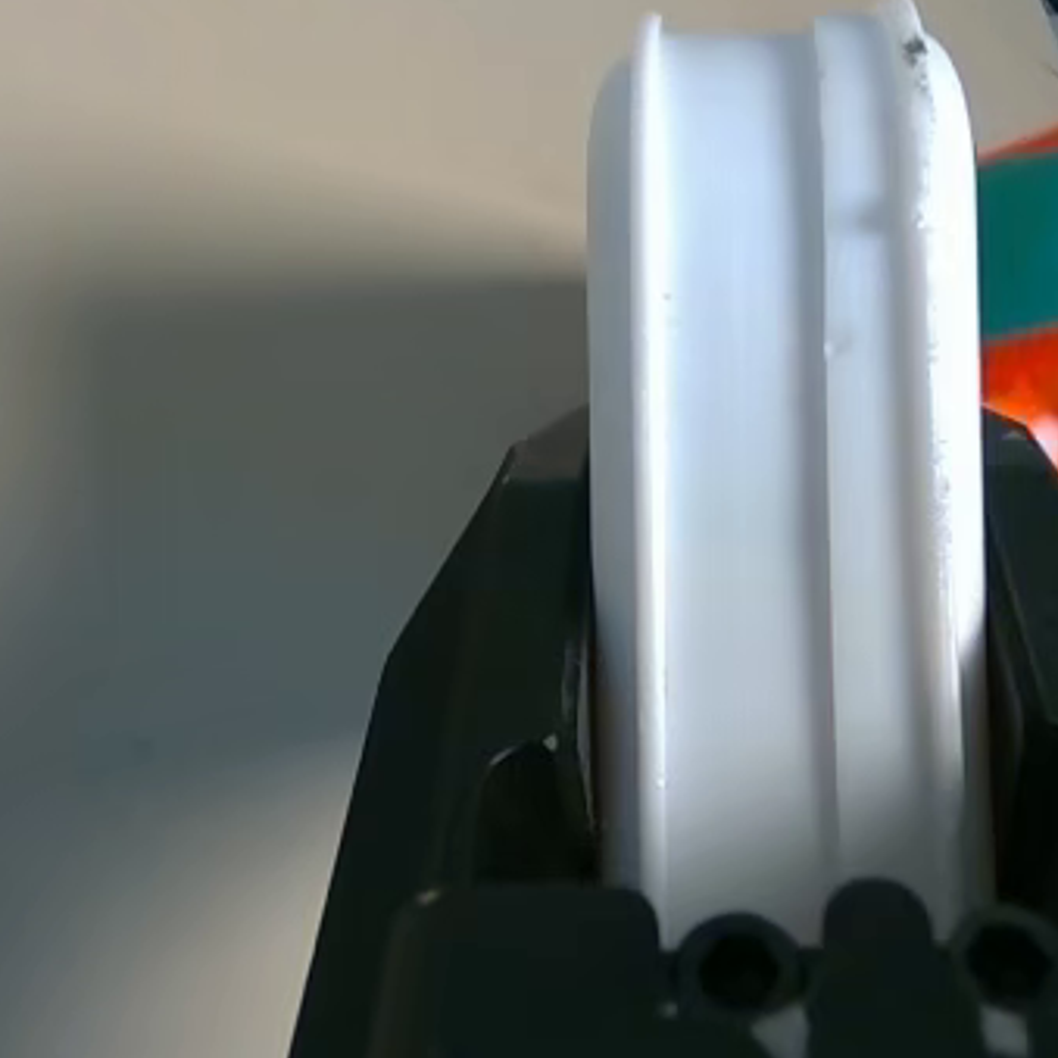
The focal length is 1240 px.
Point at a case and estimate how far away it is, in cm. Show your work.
Position in the image: (788, 457)
Endpoints: (593, 472), (977, 463)
Apparent span = √((977 − 593)² + (472 − 463)²) = 384 px
Actual span ≈ 2.7 cm
Distance from the camera = focal length × actual span / apparent span = 1240 × 2.7 / 384 = 8.7 cm
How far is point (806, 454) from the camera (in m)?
0.087
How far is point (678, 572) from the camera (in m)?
0.085
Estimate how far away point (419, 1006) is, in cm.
6.0
